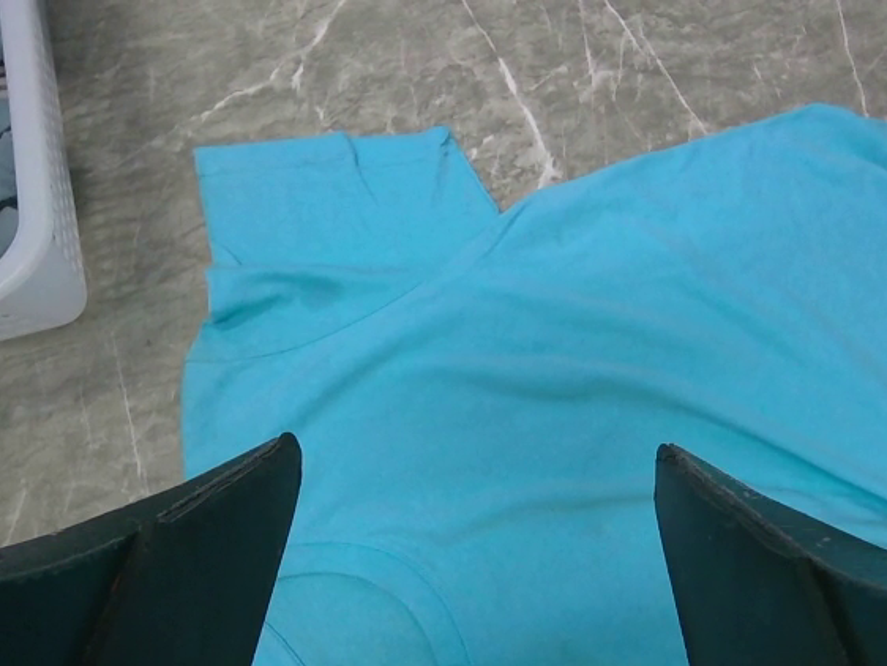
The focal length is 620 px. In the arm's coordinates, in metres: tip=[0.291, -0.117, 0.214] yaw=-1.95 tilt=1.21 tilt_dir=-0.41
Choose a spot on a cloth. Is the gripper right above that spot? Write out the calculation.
Cloth: at (770, 295)
Going straight down, the gripper lands at: (462, 531)
Offset right in the image ≈ 0.191 m
Offset up in the image ≈ 0.147 m
Image right, in the arm's axes = (cos(yaw), sin(yaw)) = (cos(-1.95), sin(-1.95)) = (-0.370, -0.929)
Image up, in the arm's axes = (-sin(yaw), cos(yaw)) = (0.929, -0.370)
Move = offset right × image right + offset up × image up = 0.191 × (-0.370, -0.929) + 0.147 × (0.929, -0.370) = (0.066, -0.232) m
Target = tip + move = (0.291, -0.117) + (0.066, -0.232) = (0.357, -0.349) m
Distance to move = √(0.066² + (-0.232)²) = 0.241 m
Lined up (within 0.02 m)? 0.241 ≥ 0.02, so no
